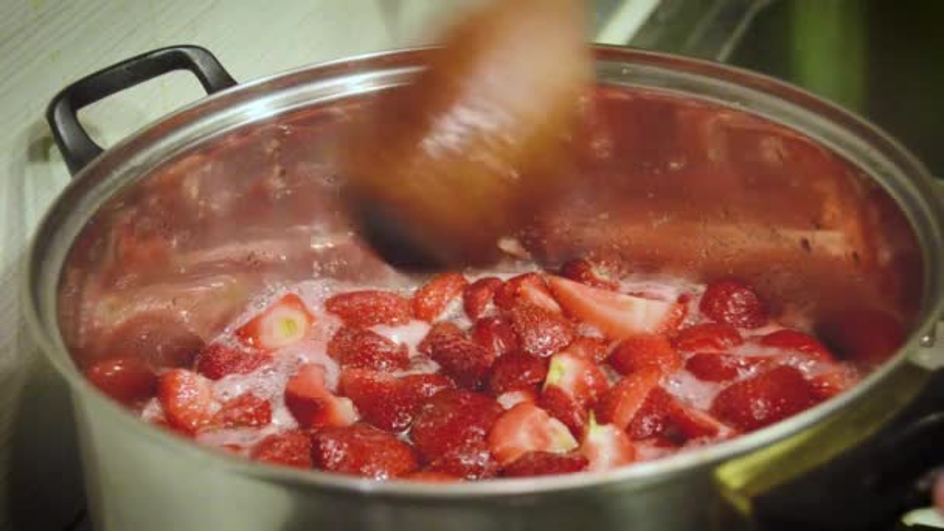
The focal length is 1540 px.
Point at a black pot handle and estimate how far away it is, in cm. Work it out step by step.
Location: (118, 83)
Edge pixels: (52, 129), (208, 52)
Size in pixels = √((208 - 52)² + (129 - 52)²) = 174 px
Real size ≈ 6.5 cm
Depth = focal length × real size / size in pixels = 1540 × 6.5 / 174 = 57.5 cm
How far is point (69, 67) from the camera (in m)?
0.593
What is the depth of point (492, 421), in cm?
60.9
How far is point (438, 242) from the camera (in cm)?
71.5
